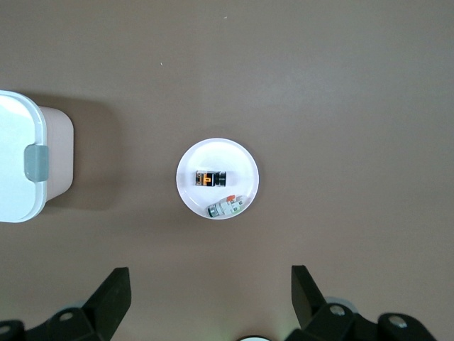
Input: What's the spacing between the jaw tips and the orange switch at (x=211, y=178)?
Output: ~43.7 cm
